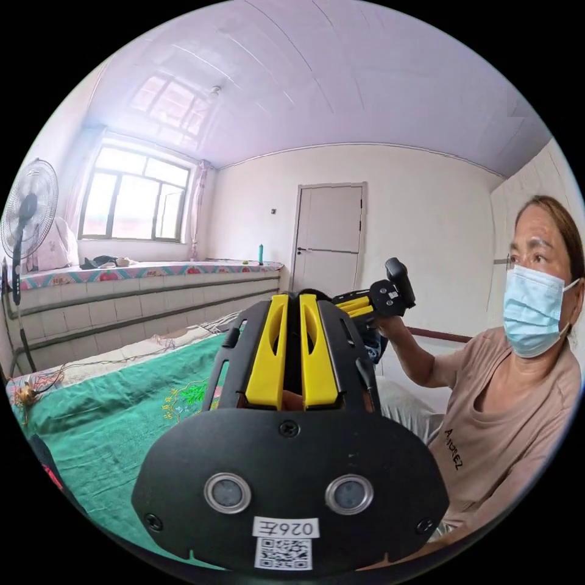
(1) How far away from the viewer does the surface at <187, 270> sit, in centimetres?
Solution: Roughly 151.3 centimetres.
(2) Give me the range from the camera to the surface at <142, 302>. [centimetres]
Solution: Roughly 114.1 centimetres.
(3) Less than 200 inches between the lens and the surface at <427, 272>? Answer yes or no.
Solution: Yes.
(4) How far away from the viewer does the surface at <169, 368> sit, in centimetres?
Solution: Roughly 57.3 centimetres.
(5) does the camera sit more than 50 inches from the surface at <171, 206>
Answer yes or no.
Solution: Yes.
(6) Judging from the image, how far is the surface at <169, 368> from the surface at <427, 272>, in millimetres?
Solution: Roughly 2968 millimetres.
